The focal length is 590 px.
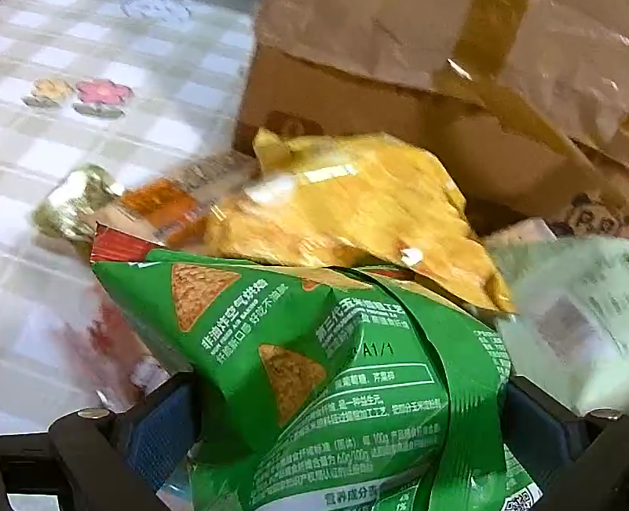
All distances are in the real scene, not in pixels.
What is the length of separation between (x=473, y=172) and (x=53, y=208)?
0.788ft

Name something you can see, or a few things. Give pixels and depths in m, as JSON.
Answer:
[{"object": "yellow bag", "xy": [352, 209], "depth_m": 0.237}, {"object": "crumpled green chip bag", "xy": [329, 343], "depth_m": 0.128}]

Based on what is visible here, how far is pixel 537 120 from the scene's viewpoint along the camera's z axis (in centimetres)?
30.9

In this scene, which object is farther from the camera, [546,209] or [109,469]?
[546,209]

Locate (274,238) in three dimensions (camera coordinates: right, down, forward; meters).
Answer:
(-0.015, -0.007, 0.224)

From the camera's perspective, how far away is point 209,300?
0.433ft

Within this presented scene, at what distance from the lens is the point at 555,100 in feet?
0.983

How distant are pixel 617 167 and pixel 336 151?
18.7cm

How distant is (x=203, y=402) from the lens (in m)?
0.130

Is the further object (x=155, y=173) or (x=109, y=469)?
(x=155, y=173)

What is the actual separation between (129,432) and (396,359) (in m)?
0.056

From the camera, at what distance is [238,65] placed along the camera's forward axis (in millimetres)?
482

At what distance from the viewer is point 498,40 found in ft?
0.932

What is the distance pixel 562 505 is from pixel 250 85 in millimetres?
302

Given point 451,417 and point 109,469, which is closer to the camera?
point 109,469

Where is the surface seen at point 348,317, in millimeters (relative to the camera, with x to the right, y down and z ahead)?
(7, 13, 127)

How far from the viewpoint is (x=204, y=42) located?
500mm

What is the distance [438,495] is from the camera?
115 millimetres
